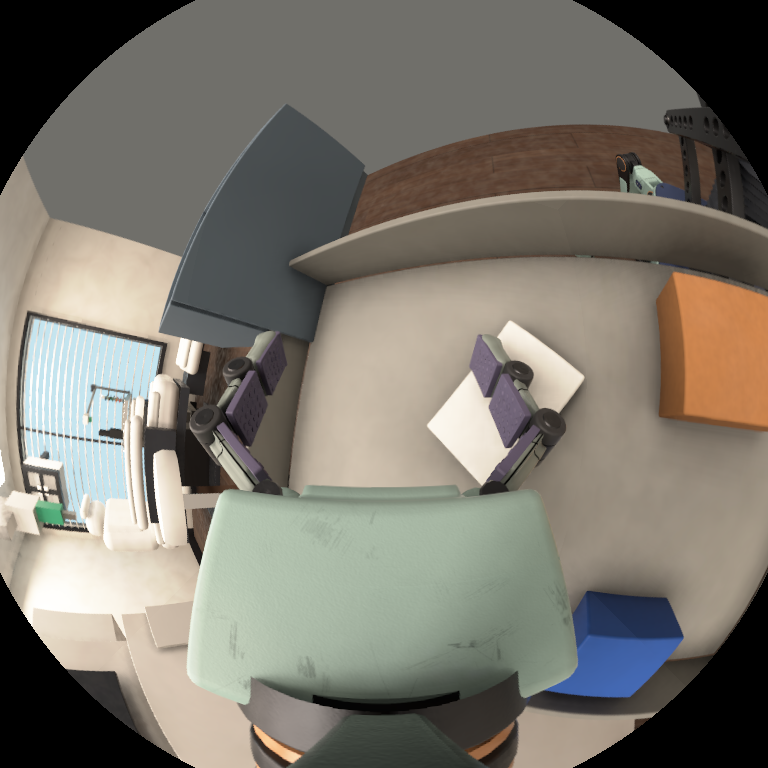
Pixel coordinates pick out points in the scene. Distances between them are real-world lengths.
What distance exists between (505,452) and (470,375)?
53 millimetres

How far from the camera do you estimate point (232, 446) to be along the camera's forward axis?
7.3 cm

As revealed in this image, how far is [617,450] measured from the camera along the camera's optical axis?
4.25 inches

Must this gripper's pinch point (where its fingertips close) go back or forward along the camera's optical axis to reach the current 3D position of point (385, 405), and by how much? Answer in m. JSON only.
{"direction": "forward", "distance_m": 0.080}

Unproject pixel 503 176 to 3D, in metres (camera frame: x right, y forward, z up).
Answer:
(0.485, 0.727, 0.842)

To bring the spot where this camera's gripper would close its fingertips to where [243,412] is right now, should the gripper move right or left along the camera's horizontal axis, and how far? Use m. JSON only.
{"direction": "left", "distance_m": 0.054}

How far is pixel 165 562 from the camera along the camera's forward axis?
6.273ft

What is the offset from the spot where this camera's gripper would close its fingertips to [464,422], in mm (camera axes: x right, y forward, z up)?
(53, 17, -44)

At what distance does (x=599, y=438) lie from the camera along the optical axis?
117mm

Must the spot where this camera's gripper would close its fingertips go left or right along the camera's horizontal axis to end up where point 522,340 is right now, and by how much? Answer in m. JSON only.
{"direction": "right", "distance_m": 0.087}

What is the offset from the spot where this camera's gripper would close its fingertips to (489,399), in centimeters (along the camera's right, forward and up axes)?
(6.7, 0.9, -3.0)

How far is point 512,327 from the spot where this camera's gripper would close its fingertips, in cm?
8.4

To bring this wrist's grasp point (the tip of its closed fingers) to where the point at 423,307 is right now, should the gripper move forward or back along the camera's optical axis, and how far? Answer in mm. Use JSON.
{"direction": "forward", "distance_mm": 71}

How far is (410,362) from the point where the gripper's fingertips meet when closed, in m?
0.08

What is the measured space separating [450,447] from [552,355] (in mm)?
85

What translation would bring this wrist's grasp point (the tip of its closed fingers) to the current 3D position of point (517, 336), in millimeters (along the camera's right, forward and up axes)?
(84, 3, 9)

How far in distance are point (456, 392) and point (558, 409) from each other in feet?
0.22

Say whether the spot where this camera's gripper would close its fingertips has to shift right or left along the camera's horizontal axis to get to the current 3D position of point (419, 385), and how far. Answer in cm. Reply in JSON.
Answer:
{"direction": "right", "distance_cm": 3.1}

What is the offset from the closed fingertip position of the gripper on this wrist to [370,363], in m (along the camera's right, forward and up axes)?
(-0.010, 0.098, -0.001)

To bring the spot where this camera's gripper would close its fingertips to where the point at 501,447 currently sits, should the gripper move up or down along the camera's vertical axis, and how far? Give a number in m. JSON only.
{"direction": "down", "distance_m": 0.058}
